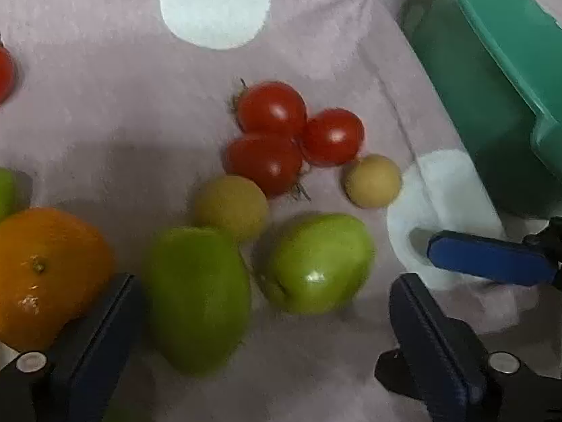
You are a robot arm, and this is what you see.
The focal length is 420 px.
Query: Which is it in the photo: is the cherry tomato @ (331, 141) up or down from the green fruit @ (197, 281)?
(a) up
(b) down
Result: a
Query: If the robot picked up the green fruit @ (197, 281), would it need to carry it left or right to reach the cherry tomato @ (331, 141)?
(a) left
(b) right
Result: b
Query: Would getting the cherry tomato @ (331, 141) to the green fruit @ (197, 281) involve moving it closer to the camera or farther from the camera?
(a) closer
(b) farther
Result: a
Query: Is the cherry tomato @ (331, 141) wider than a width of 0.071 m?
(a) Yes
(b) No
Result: b
